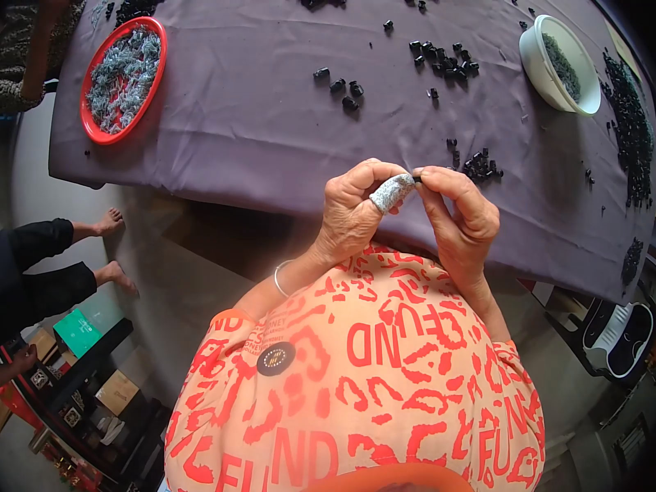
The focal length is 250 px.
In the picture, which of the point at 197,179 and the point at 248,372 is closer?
the point at 248,372

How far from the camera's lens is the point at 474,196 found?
0.609ft

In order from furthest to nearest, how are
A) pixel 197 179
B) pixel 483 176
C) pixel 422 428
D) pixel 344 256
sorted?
pixel 197 179
pixel 483 176
pixel 344 256
pixel 422 428

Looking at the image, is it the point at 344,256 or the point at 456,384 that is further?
the point at 344,256

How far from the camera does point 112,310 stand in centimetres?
130.4

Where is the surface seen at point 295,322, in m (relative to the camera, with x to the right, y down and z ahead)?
(-0.027, 0.066, 0.209)

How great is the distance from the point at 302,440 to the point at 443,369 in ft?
0.40

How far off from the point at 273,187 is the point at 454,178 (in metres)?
0.22

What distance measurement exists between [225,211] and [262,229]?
11.5cm

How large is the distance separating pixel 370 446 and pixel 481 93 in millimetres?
408

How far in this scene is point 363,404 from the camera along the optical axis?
0.15 metres

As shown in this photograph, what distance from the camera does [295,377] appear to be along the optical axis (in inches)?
6.70

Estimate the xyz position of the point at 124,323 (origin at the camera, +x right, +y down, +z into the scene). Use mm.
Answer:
(-1138, 439, 1032)

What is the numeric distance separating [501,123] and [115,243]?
4.806 ft

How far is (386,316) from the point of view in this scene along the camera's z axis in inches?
8.63

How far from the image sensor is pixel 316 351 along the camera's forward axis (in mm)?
188

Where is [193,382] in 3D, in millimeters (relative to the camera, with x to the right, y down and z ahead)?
(-121, 126, 183)

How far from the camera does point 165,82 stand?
267mm

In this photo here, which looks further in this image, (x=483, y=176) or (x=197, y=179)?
(x=197, y=179)

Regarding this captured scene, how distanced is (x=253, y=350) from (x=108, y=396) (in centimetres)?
195.6

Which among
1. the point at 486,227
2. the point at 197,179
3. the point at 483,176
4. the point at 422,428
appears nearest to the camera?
the point at 422,428

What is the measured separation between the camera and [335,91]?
0.28 meters

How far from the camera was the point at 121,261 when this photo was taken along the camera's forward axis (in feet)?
3.14
